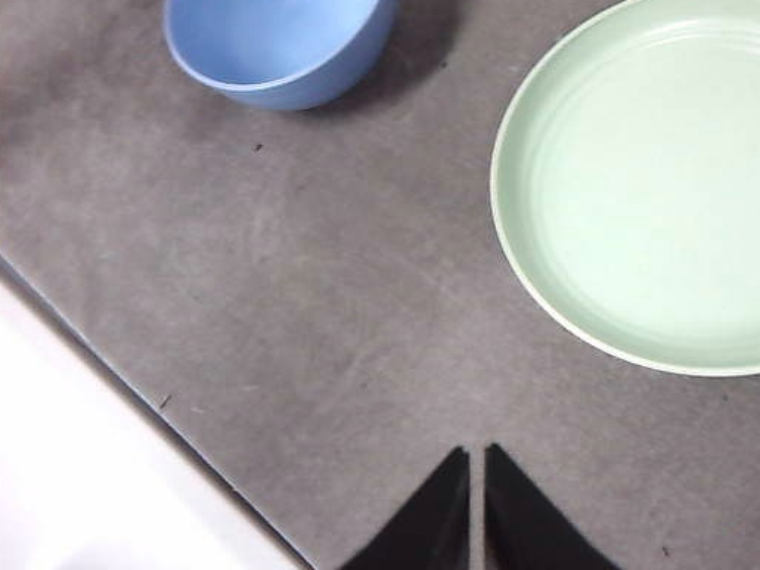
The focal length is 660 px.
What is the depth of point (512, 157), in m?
0.342
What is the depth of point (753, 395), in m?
0.295
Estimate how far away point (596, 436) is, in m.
0.306
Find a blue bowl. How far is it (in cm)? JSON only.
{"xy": [273, 30], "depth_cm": 42.1}
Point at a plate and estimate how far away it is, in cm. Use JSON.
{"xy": [713, 161], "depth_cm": 33.1}
